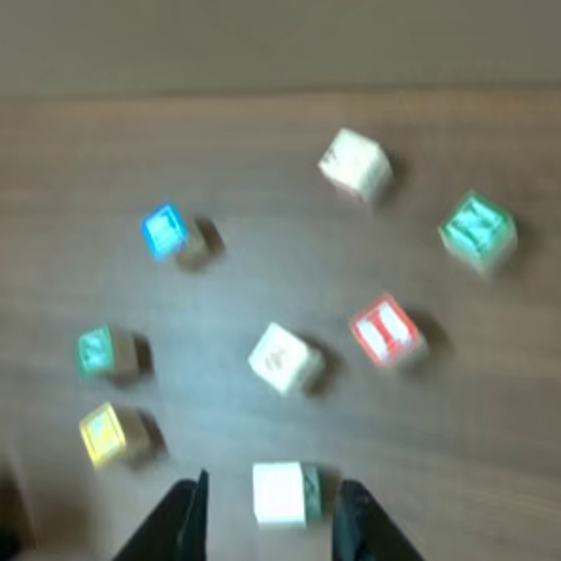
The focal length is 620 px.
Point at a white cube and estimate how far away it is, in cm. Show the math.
Location: (354, 165)
Endpoints: (331, 148), (386, 184)
Apparent span = sqrt((386 - 331)^2 + (184 - 148)^2) = 66 px
True span: about 4.4 cm
Depth = focal length * true span / apparent span = 620 * 4.4 / 66 = 41.3 cm
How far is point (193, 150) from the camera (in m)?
0.488
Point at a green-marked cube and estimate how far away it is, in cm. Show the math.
Location: (478, 227)
Endpoints: (454, 212), (507, 255)
Apparent span = sqrt((507 - 454)^2 + (255 - 212)^2) = 68 px
True span: about 4.0 cm
Depth = focal length * true span / apparent span = 620 * 4.0 / 68 = 36.5 cm
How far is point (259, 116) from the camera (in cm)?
47.2
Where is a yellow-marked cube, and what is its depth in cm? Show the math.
Location: (114, 433)
Endpoints: (86, 442), (141, 423)
Apparent span = sqrt((141 - 86)^2 + (442 - 423)^2) = 58 px
True span: about 3.8 cm
Depth = focal length * true span / apparent span = 620 * 3.8 / 58 = 40.6 cm
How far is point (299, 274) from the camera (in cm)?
42.0
